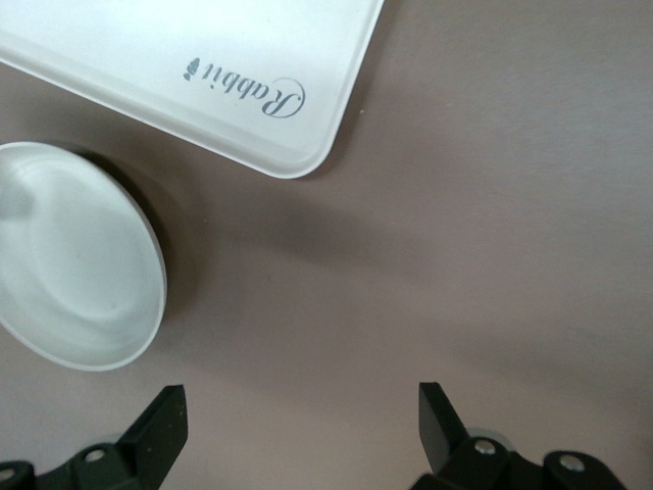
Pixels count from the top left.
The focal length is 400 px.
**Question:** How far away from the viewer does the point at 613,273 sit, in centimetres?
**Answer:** roughly 25 centimetres

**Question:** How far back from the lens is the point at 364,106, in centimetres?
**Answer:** roughly 25 centimetres

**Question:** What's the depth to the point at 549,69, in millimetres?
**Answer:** roughly 222 millimetres

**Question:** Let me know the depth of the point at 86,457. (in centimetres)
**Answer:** roughly 10 centimetres

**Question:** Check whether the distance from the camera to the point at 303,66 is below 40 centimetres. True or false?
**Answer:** true

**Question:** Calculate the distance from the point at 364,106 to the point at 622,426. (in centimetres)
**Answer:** roughly 29 centimetres

